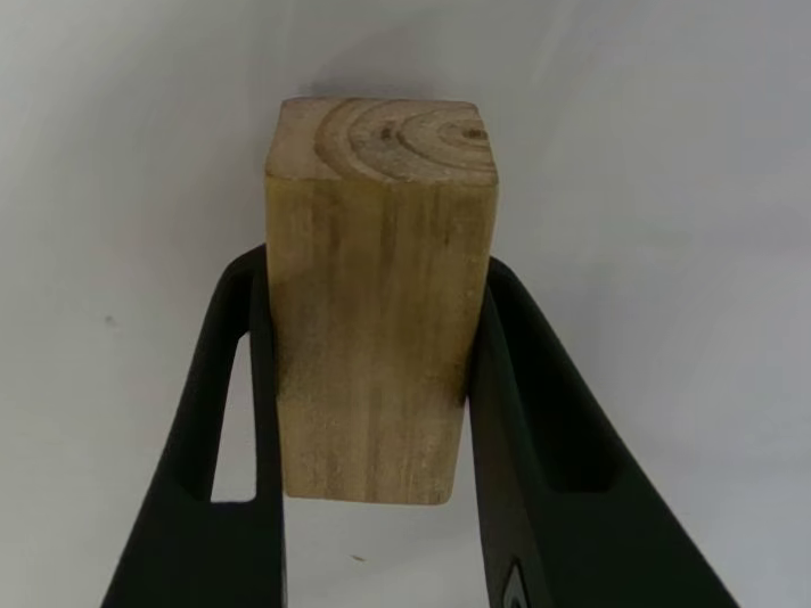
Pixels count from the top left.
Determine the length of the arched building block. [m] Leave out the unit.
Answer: 0.065
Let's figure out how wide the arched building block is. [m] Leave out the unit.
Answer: 0.029
